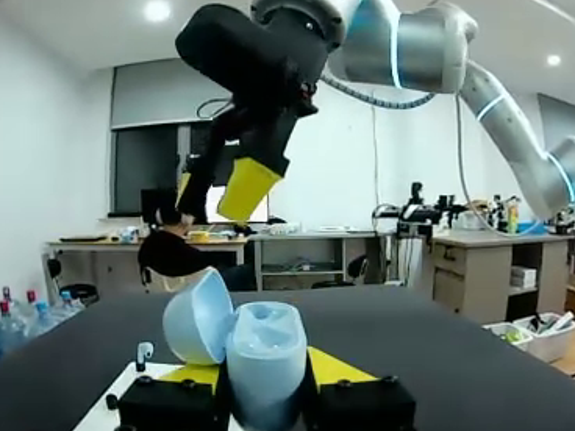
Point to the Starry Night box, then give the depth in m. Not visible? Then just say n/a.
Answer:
n/a
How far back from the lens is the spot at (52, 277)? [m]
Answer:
1.86m.
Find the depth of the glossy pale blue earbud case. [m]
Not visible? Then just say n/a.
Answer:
0.10m.
